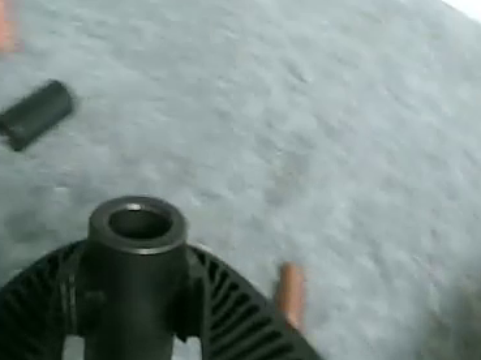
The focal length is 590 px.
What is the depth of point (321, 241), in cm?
24.8
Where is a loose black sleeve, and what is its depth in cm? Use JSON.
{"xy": [34, 112], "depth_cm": 23.8}
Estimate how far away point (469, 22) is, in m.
0.410
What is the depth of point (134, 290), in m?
0.111
